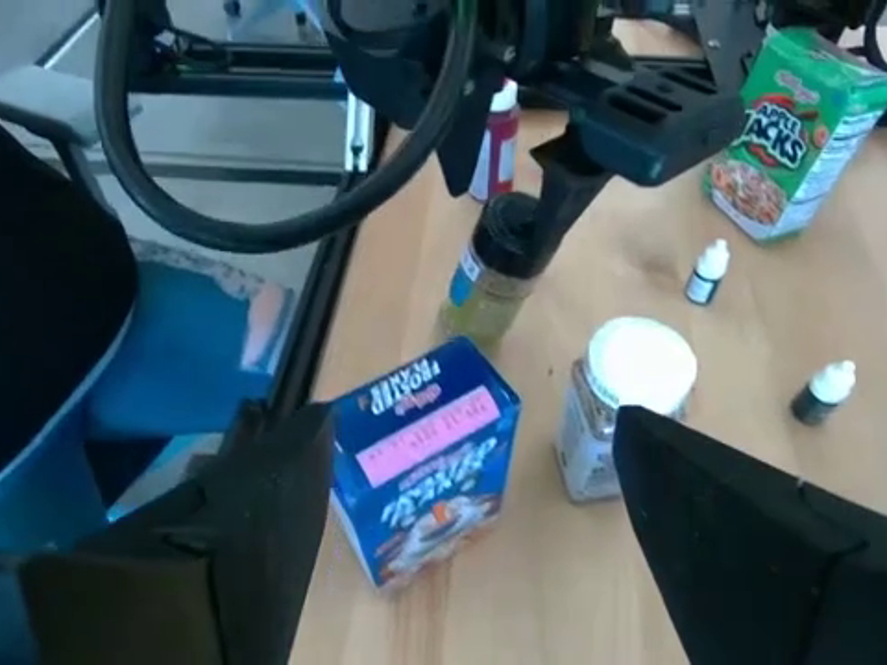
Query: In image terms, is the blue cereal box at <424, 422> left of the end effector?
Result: Yes.
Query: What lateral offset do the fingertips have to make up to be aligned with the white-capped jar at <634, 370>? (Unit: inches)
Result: Approximately 3.0 in right.
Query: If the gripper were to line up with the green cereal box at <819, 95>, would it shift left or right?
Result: From what I can see, right.
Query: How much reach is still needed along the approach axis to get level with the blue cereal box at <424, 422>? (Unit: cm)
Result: Looks like 9.4 cm.
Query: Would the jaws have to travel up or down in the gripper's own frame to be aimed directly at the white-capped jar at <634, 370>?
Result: It's down in the gripper's frame.
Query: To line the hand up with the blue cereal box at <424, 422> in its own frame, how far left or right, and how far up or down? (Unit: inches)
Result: Shift 0.4 in left and 2.0 in down.
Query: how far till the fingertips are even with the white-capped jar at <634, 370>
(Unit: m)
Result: Roughly 0.133 m ahead of the tips.
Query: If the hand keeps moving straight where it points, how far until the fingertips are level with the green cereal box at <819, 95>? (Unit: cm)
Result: I'd say 29.8 cm.
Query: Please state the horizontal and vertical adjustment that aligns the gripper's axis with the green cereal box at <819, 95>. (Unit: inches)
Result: Move 9.1 in right and 2.5 in up.
